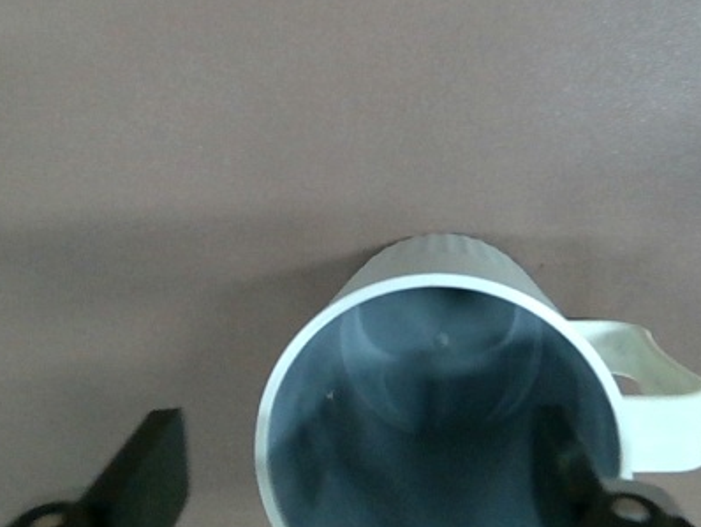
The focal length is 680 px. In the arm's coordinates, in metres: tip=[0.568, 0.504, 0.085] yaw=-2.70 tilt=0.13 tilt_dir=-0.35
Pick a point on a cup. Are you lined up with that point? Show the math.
Cup: at (393, 441)
Spot straight below the gripper: (390, 344)
Error right in the picture ≈ 0.003 m
Error up in the picture ≈ -0.025 m
Picture right, in the arm's axes = (cos(yaw), sin(yaw)) = (cos(-2.70), sin(-2.70)) = (-0.904, -0.427)
Picture up, in the arm's axes = (-sin(yaw), cos(yaw)) = (0.427, -0.904)
Move = error right * picture right + error up * picture up = 0.003 * (-0.904, -0.427) + (-0.025) * (0.427, -0.904) = (-0.013, 0.021) m
New position = tip + move = (0.568, 0.504) + (-0.013, 0.021) = (0.555, 0.525) m
Distance to move = sqrt((-0.013)^2 + 0.021^2) = 0.025 m
Lined up (within 0.02 m)? 0.025 >= 0.02, so no
